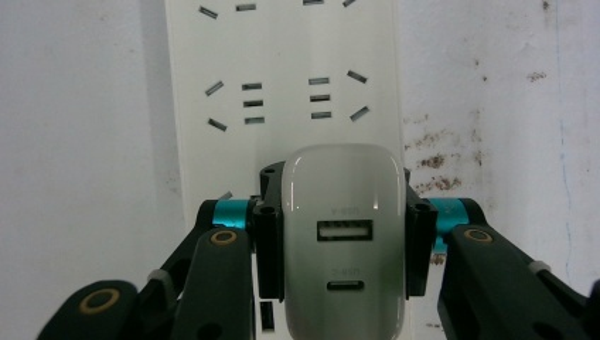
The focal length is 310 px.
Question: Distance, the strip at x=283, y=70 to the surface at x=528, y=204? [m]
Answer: 0.128 metres

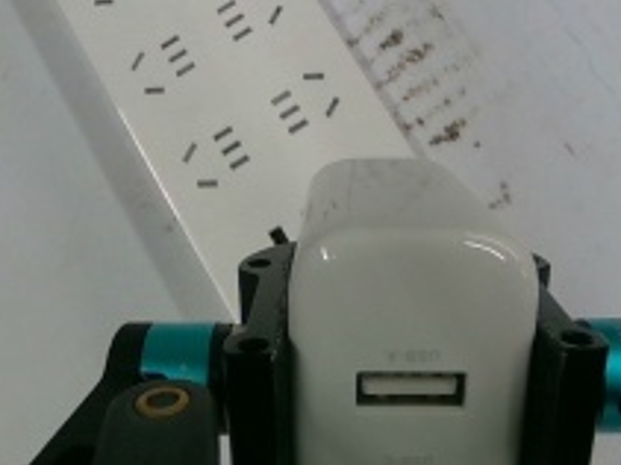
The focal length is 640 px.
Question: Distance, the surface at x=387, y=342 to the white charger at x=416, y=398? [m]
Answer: 0.009 metres

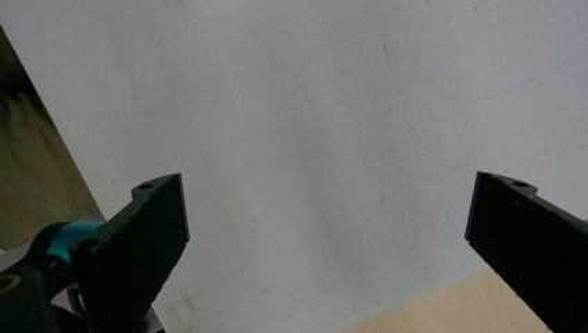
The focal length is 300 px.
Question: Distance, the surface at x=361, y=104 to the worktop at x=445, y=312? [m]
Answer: 0.191 metres

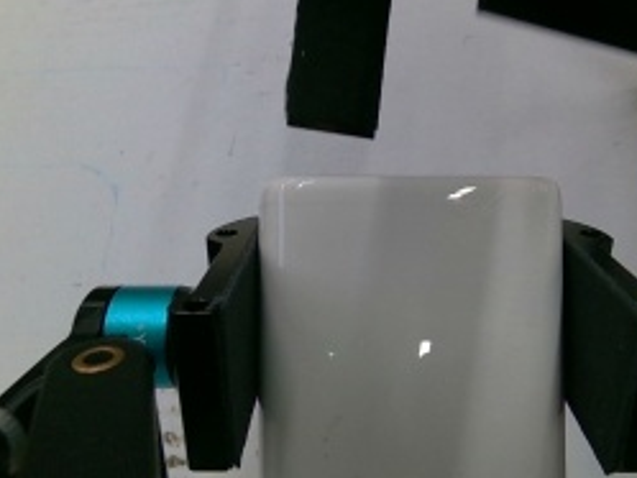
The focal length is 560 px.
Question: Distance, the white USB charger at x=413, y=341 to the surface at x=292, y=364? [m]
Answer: 0.019 metres

